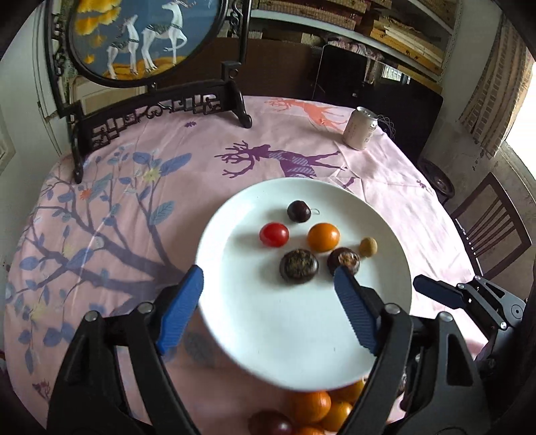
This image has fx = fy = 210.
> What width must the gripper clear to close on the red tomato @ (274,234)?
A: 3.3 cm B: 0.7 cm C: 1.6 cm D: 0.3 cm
A: 3.3 cm
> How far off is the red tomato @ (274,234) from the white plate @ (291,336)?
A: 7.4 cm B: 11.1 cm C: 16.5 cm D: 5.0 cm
B: 11.1 cm
